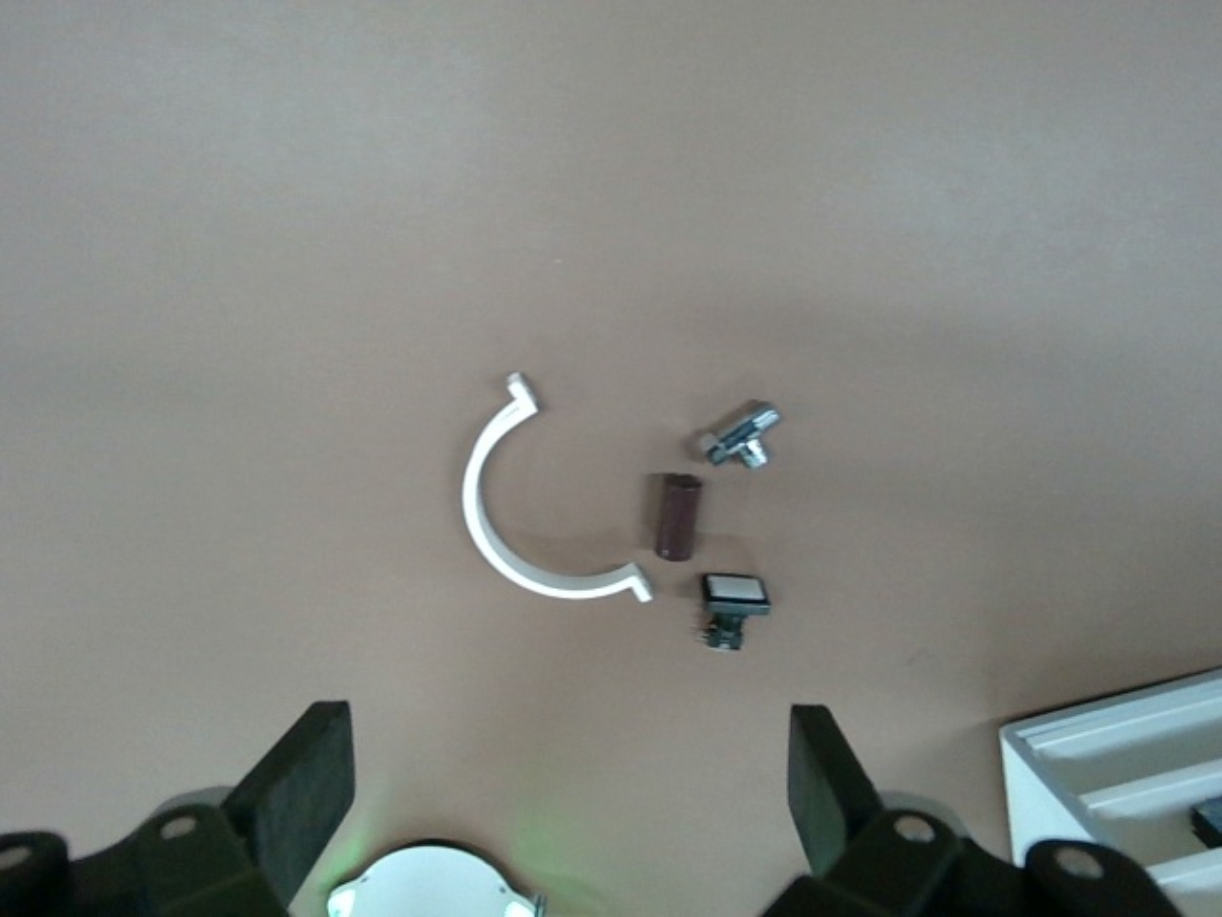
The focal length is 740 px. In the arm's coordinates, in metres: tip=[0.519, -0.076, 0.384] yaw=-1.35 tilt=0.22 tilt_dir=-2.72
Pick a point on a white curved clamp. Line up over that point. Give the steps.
White curved clamp: at (548, 583)
Where the gripper would land: (576, 389)
Error right in the image ≈ -0.027 m
Error up in the image ≈ -0.149 m
Image right, in the arm's axes = (cos(yaw), sin(yaw)) = (cos(-1.35), sin(-1.35)) = (0.219, -0.976)
Image up, in the arm's axes = (-sin(yaw), cos(yaw)) = (0.976, 0.219)
Move = error right · image right + error up · image up = -0.027 · (0.219, -0.976) + (-0.149) · (0.976, 0.219) = (-0.151, -0.006) m
New position = tip + move = (0.519, -0.076) + (-0.151, -0.006) = (0.368, -0.082) m
Distance to move = √((-0.151)² + (-0.006)²) = 0.151 m
Lined up before the move (within 0.02 m)? 0.151 ≥ 0.02, so no
